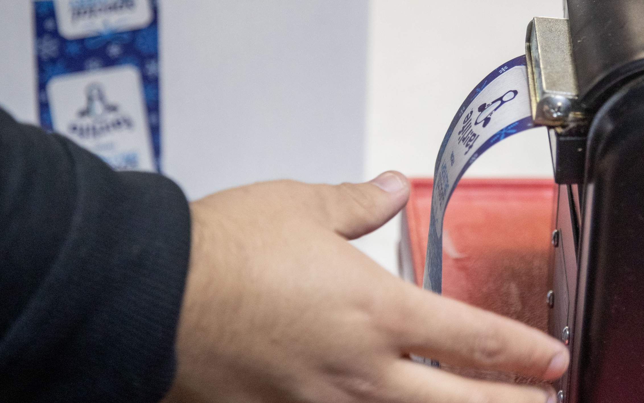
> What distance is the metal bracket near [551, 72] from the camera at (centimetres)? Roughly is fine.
44 cm.
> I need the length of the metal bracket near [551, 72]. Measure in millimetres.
About 58 mm.
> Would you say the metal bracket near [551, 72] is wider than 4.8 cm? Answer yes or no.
No
